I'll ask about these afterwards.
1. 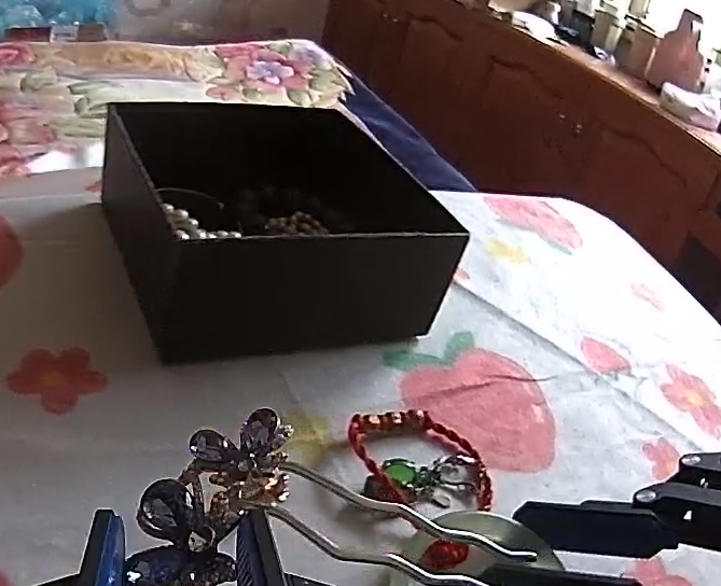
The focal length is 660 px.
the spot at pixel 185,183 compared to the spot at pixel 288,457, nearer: the spot at pixel 288,457
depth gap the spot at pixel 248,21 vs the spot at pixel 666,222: 0.75 m
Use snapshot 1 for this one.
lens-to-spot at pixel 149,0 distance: 1.90 m
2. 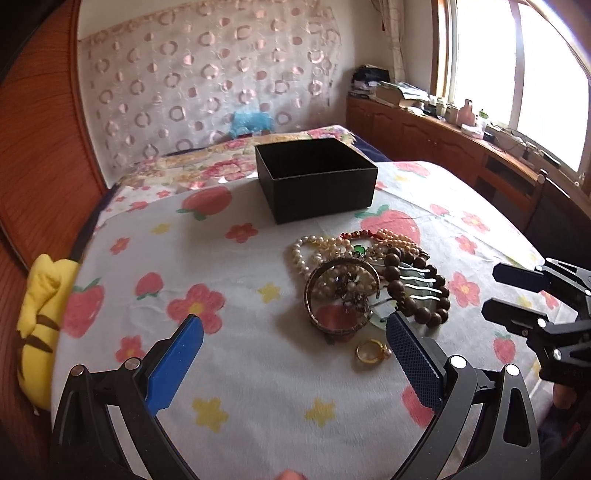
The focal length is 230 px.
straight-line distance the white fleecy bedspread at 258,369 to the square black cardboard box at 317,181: 0.19 m
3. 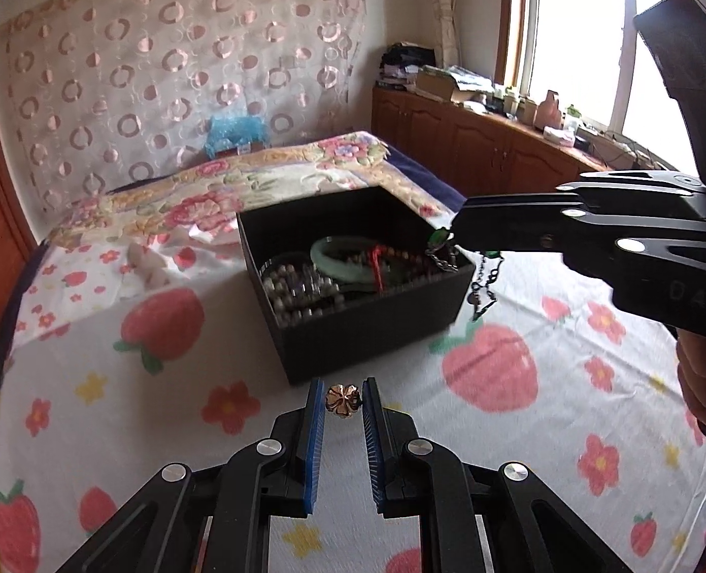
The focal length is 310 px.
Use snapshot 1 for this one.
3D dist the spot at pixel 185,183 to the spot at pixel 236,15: 1.97 m
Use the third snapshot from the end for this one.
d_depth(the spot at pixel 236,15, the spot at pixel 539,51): 0.49 m
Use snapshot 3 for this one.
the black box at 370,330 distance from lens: 0.18 m
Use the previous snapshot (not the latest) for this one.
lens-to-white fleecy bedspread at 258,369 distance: 0.14 m
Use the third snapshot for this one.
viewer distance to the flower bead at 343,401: 0.12 m
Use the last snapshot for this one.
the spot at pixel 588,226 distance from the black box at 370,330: 0.13 m
